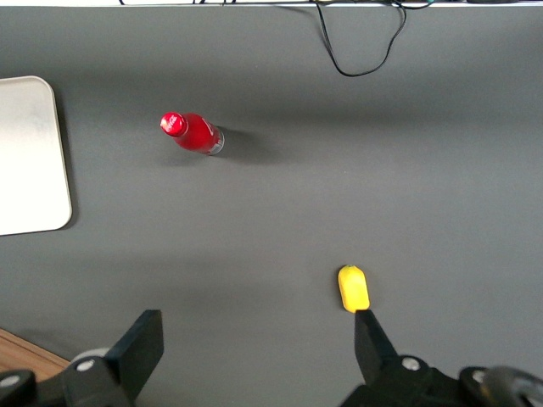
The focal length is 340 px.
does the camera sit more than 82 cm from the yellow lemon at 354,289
Nope
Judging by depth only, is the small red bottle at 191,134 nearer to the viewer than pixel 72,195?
Yep
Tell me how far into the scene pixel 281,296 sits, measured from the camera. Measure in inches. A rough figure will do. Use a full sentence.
Along the camera's viewing axis, pixel 281,296 is 25 in out.
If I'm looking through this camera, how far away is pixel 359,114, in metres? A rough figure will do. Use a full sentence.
Pixel 359,114 appears at a camera distance of 0.59 m.
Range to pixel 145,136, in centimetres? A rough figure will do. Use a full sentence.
The estimated depth of pixel 145,136 from the camera is 60 cm.
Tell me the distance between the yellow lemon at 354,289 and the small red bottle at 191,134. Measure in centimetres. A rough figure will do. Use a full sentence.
The distance from the yellow lemon at 354,289 to the small red bottle at 191,134 is 37 cm.
